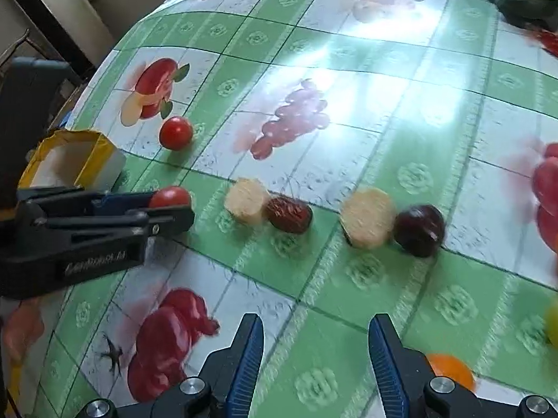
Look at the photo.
**Question:** in the frame, does the red date sit left or right of the dark plum?
**Answer:** left

**Question:** is the red date less than 4 centimetres across
Reply YES or NO.
**Answer:** YES

